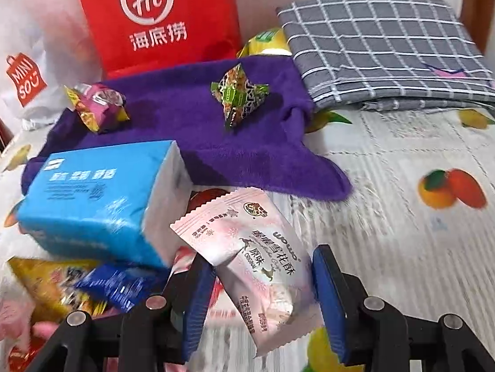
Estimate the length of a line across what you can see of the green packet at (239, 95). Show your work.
Actual size ≈ 5.2 cm
Edges: (224, 75), (252, 113)
Apparent size = √((252 - 224)² + (113 - 75)²) = 47 px
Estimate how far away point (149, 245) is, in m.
0.169
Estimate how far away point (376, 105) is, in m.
0.300
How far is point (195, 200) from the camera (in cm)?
23.8
